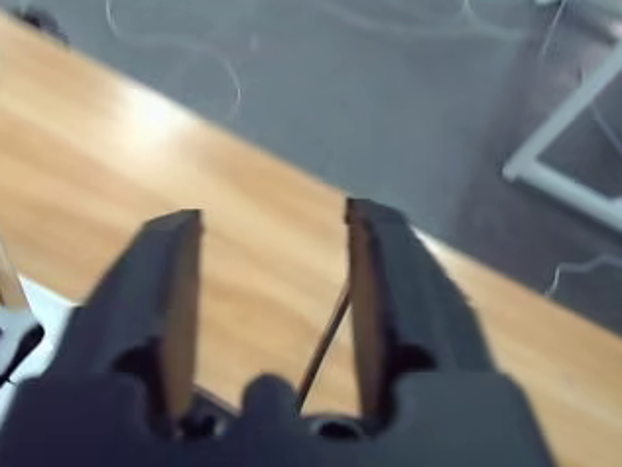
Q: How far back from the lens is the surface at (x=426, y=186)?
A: Approximately 172.9 centimeters.
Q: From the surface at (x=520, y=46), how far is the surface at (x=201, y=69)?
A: Approximately 130.4 centimeters.
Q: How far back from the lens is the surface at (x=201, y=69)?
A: Approximately 173.0 centimeters.
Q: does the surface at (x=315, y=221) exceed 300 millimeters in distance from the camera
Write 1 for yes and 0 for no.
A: 1
